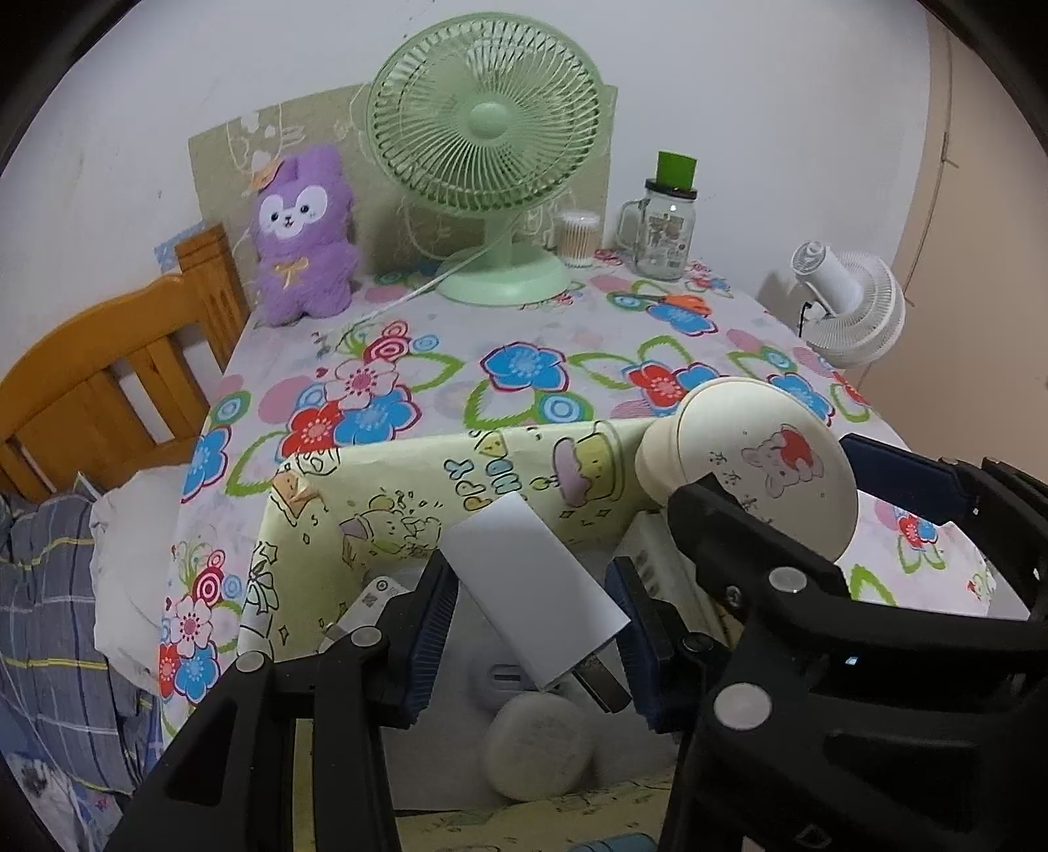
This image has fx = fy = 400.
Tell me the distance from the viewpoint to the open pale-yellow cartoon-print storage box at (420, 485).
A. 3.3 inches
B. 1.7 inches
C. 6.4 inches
C
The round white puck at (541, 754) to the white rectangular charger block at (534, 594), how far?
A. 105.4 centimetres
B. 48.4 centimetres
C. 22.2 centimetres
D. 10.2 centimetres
D
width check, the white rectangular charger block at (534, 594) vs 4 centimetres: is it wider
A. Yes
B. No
B
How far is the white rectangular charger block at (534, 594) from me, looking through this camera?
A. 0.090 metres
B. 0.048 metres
A
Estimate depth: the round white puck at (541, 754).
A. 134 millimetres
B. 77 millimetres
A
